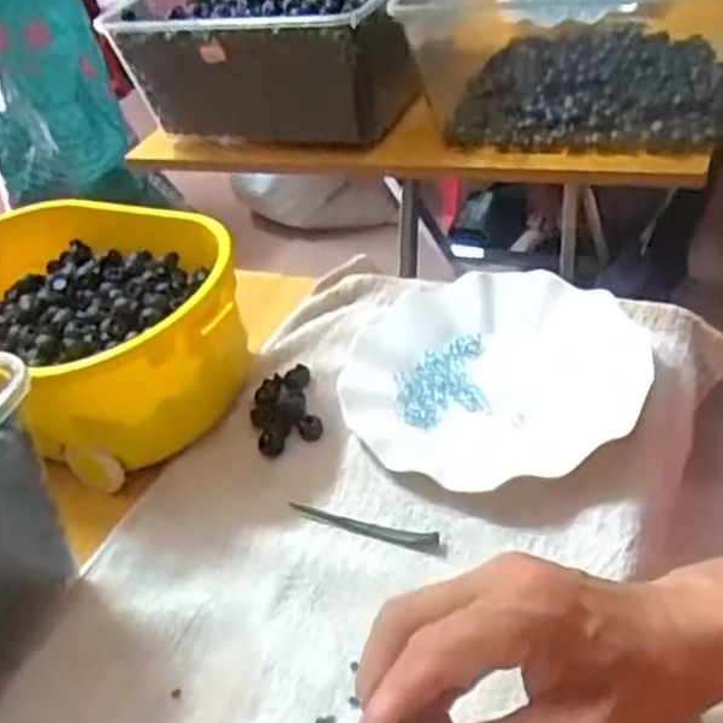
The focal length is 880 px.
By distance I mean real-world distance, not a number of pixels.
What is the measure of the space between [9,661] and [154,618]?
0.07m

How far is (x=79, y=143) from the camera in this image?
5.296 feet

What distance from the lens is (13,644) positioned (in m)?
0.42

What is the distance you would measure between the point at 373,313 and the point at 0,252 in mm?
273

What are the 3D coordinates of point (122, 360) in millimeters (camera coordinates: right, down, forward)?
(-130, -1, 486)

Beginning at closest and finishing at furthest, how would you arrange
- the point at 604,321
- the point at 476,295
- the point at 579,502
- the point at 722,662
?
1. the point at 722,662
2. the point at 579,502
3. the point at 604,321
4. the point at 476,295

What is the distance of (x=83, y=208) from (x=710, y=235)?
101.1 centimetres

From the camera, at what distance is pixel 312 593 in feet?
1.51

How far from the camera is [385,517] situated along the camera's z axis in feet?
1.61

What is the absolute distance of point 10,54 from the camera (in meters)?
1.47

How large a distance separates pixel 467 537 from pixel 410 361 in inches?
5.54

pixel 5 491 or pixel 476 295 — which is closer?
pixel 5 491

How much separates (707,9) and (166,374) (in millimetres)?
980

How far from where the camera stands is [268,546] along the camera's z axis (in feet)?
1.59

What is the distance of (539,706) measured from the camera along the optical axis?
0.31 metres

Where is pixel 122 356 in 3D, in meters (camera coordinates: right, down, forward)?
(-0.130, -0.003, 0.485)

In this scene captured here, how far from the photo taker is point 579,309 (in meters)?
0.56

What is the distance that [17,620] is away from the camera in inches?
16.60

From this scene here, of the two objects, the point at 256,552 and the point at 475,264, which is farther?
the point at 475,264

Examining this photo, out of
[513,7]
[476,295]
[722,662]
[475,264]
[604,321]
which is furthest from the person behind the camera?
[475,264]

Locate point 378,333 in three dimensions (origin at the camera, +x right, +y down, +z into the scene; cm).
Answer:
(1.1, -1.9, 59.0)

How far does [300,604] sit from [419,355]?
18.6 centimetres

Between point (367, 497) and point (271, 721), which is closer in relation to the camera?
point (271, 721)
